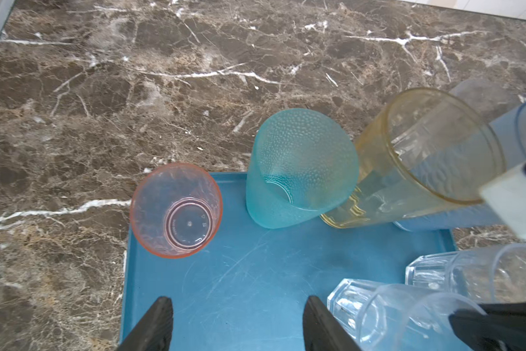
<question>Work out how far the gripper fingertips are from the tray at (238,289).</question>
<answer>~153 millimetres</answer>
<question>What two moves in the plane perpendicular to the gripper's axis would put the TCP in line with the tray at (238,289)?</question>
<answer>right by 3 millimetres, down by 113 millimetres</answer>
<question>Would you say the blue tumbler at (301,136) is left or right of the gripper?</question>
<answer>right</answer>
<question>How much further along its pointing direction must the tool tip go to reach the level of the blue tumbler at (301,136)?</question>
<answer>~124 millimetres</answer>
